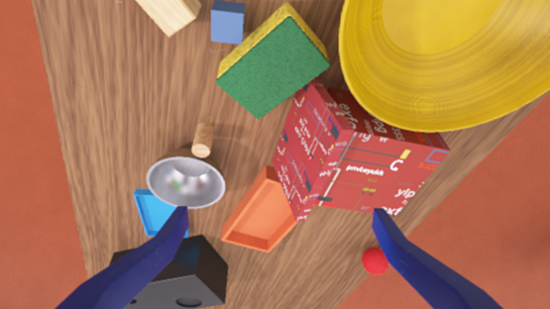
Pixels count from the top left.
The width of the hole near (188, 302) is 41 millimetres.
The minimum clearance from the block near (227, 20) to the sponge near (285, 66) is 5 millimetres.
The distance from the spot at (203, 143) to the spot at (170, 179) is 99 millimetres.
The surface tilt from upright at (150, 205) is 90 degrees.
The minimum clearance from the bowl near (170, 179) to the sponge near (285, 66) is 82 millimetres.
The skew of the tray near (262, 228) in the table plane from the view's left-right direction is 62 degrees.
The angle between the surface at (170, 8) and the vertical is 90 degrees.
